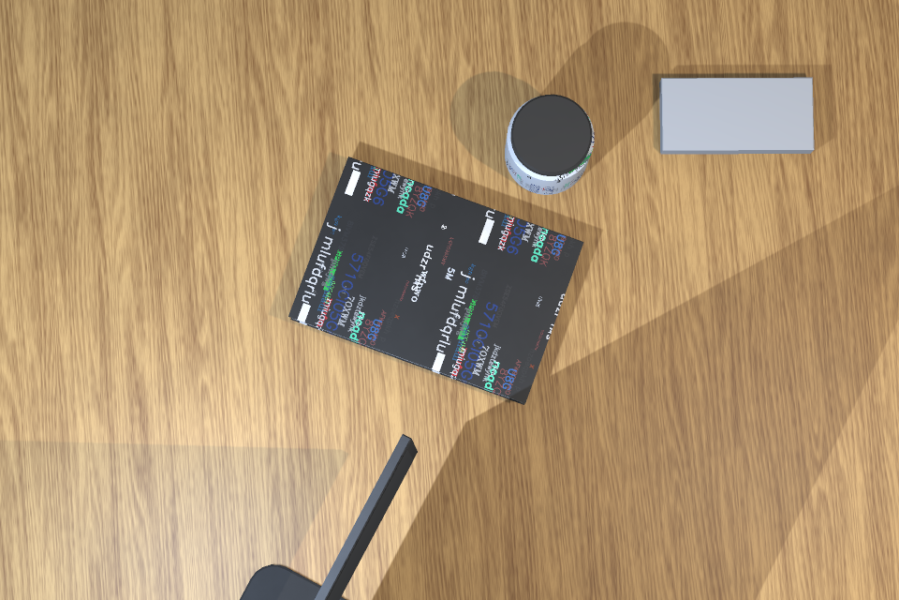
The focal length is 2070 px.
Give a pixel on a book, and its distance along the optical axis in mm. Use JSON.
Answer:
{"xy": [435, 280], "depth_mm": 2028}

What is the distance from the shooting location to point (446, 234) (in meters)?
2.03

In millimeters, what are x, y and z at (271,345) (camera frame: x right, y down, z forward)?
(-177, 45, 2052)

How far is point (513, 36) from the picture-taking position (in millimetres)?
2085

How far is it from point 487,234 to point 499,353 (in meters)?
0.12

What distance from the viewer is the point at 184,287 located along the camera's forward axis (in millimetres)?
2058

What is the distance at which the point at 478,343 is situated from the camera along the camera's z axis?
2.02 meters

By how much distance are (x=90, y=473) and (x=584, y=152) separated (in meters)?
0.58

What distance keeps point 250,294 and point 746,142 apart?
0.52 meters

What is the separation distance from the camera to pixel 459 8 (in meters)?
2.09

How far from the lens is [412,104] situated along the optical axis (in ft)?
6.82

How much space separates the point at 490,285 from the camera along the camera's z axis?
2027 millimetres

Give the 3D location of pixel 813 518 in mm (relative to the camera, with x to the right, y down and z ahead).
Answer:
(358, 215, 2035)

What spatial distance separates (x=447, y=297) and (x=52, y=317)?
0.39 m

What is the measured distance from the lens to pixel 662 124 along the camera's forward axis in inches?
80.82
